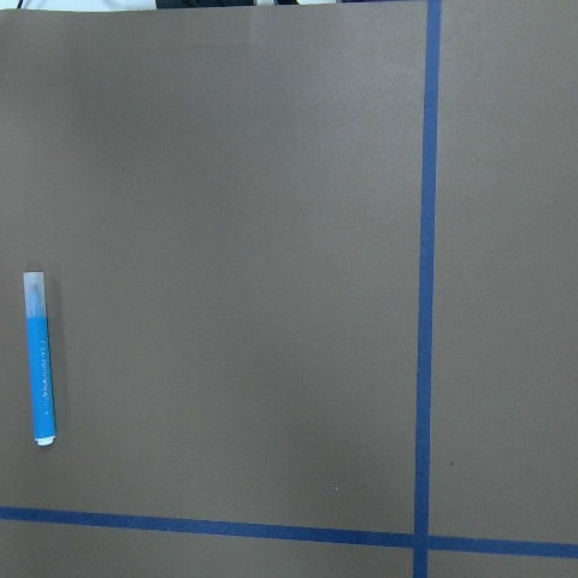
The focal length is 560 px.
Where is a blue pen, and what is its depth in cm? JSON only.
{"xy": [40, 364], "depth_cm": 42.9}
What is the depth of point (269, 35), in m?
0.430
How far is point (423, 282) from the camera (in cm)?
41.0
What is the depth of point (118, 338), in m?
0.433
